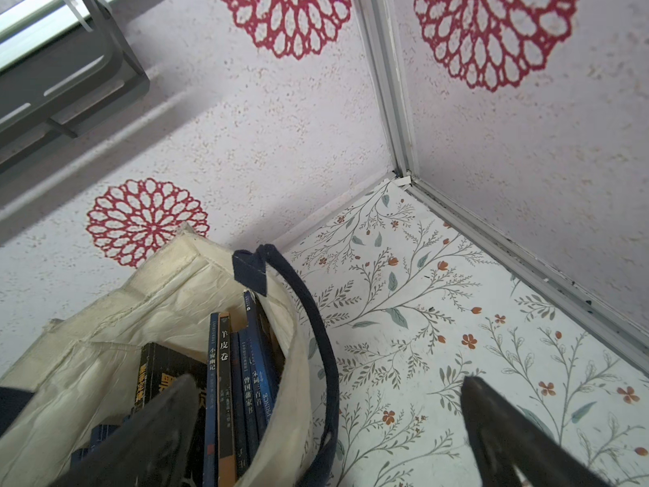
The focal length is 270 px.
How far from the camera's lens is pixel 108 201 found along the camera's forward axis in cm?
41.7

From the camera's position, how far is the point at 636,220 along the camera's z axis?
0.26 metres

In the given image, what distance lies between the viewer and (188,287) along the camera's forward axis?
0.30m

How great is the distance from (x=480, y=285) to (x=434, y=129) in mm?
253

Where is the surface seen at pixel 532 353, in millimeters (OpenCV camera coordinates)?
(231, 114, 298)

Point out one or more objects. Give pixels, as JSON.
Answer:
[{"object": "navy handle", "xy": [324, 337]}]

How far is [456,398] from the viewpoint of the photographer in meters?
0.30

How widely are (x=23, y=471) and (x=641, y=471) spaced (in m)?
0.54

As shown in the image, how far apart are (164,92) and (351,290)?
0.38 metres

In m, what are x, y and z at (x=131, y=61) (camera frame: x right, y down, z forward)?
(-0.186, -0.163, 0.263)

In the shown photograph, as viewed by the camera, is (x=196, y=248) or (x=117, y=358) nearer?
(x=196, y=248)

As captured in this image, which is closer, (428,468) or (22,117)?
(22,117)

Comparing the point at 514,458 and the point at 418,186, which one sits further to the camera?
the point at 418,186

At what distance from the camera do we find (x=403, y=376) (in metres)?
0.34

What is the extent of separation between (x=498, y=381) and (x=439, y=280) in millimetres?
132

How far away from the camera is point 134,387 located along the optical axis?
12.84 inches

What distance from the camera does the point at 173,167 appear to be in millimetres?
429

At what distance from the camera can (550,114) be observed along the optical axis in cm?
27.3
